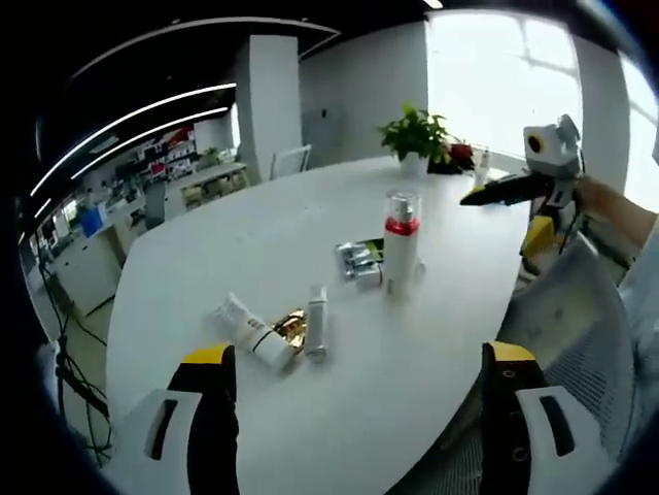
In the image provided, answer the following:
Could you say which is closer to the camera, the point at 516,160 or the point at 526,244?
the point at 526,244

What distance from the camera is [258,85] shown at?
1.808 m

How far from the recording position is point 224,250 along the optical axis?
0.484 m

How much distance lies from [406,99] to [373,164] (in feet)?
4.938

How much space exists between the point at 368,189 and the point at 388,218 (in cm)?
59.3

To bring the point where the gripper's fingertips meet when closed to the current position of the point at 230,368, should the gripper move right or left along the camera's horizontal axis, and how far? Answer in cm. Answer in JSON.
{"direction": "left", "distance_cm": 5.5}

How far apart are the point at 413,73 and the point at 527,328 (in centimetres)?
271.2

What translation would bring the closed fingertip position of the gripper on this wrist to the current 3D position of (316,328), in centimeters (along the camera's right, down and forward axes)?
(-4.1, 4.1, 13.2)

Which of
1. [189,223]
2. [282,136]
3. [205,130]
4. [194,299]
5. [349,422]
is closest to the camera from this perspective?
[349,422]

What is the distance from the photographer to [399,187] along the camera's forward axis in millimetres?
850

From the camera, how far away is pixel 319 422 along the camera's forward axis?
0.587ft

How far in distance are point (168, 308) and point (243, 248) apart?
0.240 meters

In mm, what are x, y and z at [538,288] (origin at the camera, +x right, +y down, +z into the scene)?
(301, 55, 255)

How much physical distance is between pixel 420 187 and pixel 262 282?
2.398 ft

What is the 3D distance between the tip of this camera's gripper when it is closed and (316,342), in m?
0.131

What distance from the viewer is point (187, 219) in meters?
0.718

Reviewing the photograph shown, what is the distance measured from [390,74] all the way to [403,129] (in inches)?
74.22

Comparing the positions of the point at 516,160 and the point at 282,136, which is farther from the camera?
the point at 282,136

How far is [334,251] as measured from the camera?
45.9 cm

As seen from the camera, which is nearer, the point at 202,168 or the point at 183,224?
the point at 183,224

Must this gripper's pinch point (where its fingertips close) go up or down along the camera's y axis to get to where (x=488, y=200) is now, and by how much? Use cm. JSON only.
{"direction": "up", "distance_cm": 12.6}

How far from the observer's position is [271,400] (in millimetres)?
198

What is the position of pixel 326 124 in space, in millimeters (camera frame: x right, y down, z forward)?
(-369, -1904, 2794)

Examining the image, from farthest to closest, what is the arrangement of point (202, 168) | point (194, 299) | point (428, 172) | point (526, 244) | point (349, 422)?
point (202, 168) > point (428, 172) > point (194, 299) > point (349, 422) > point (526, 244)

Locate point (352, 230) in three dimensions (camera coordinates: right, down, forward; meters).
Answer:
(0.002, -0.058, 0.534)

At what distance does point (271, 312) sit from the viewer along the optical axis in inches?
12.44

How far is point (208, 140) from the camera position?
3.967 metres
